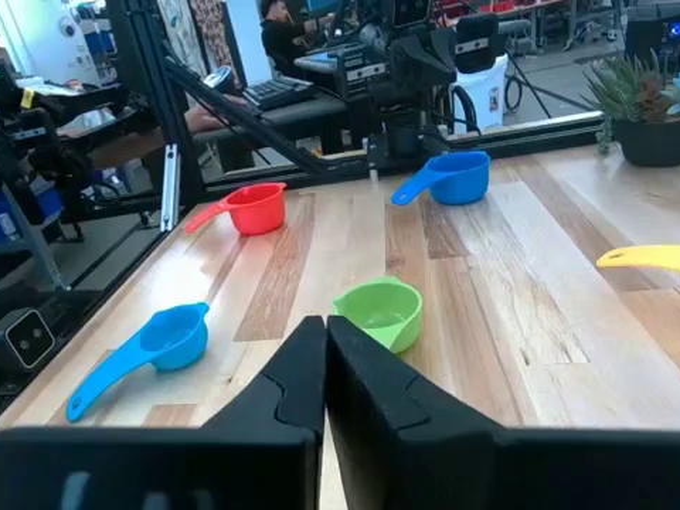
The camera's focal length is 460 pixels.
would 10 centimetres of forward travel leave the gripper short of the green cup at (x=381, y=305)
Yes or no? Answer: yes
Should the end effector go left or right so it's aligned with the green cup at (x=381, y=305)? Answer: right
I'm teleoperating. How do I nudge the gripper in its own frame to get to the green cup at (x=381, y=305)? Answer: 7.1 centimetres right, then 11.4 centimetres down, then 24.8 centimetres forward
